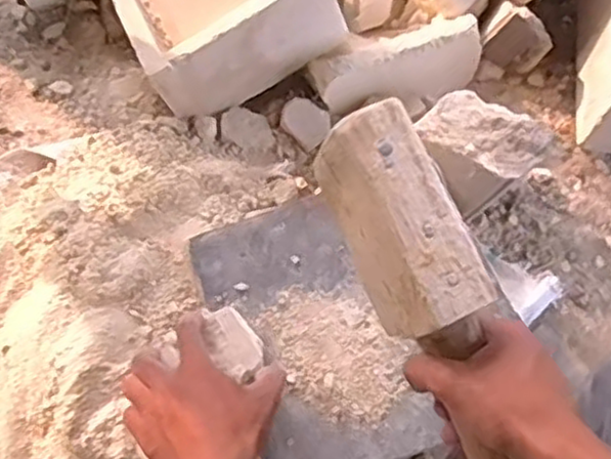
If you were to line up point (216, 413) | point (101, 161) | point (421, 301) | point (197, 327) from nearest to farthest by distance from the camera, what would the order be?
1. point (421, 301)
2. point (216, 413)
3. point (197, 327)
4. point (101, 161)

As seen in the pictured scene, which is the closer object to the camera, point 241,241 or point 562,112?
point 241,241

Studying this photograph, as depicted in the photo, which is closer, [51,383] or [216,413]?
[216,413]

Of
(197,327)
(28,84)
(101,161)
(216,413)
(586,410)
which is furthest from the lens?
(28,84)

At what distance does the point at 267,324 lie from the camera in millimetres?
634

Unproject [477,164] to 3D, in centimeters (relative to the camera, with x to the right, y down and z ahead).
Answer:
(15.6, -5.9, 69.0)

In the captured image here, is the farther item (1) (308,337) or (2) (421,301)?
(1) (308,337)

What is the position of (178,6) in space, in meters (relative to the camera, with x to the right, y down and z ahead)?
(-0.134, -0.234, 0.772)

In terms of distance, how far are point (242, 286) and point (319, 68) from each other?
0.24 meters

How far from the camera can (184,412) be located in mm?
515

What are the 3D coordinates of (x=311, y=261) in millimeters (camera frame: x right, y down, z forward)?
(5, 29, 661)

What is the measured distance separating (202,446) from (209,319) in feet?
0.49

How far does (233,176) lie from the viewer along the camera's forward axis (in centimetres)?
73.0

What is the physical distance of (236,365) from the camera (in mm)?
588

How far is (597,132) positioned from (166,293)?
0.46m

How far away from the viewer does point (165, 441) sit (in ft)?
1.69

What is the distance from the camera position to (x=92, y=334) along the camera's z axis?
2.003 feet

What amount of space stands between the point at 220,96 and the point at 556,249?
367 millimetres

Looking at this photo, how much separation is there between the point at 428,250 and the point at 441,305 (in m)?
0.03

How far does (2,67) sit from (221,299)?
0.41m

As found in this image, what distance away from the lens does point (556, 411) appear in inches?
17.17

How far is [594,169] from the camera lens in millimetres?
786

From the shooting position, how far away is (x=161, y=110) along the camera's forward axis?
2.572 feet
